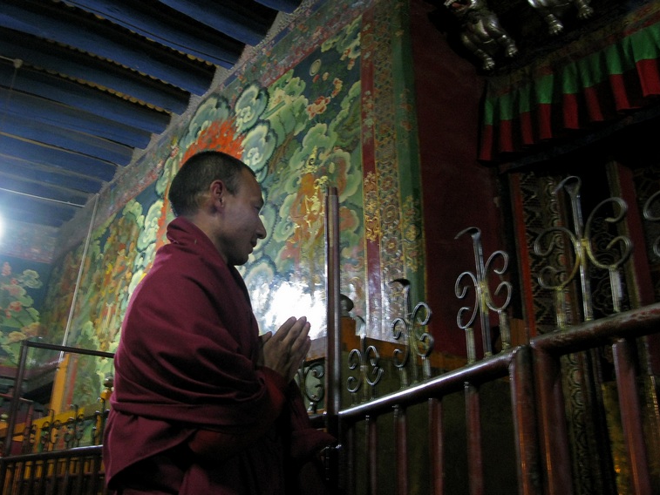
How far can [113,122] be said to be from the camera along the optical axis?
6794mm

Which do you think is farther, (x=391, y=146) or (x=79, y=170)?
(x=79, y=170)

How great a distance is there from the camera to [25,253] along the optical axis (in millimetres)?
8338

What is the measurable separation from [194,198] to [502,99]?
2.80m

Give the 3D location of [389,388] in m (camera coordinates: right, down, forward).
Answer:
(0.23, 0.55, 2.61)

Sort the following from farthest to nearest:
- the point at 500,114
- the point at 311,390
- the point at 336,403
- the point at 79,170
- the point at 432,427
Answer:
the point at 79,170, the point at 500,114, the point at 311,390, the point at 336,403, the point at 432,427

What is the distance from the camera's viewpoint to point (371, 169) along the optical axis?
12.5 ft

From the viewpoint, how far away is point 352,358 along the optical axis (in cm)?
187

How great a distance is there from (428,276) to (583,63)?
4.89ft

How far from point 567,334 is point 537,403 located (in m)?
0.14

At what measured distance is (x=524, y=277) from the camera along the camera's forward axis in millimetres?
3683

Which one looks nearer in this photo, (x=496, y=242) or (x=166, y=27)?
(x=496, y=242)

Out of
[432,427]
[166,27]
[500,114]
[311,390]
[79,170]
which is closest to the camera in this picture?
[432,427]

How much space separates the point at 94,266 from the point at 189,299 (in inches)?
244

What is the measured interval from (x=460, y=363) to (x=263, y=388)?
1938 millimetres

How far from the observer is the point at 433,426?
4.94ft

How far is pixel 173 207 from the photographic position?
184 cm

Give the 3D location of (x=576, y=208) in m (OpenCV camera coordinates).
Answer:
(0.49, -0.08, 1.33)

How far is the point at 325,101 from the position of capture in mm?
4449

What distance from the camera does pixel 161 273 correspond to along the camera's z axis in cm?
146

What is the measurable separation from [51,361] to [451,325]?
559 cm

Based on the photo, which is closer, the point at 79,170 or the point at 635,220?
the point at 635,220

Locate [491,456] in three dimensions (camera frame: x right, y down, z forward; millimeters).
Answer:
(638, 826, 2640)
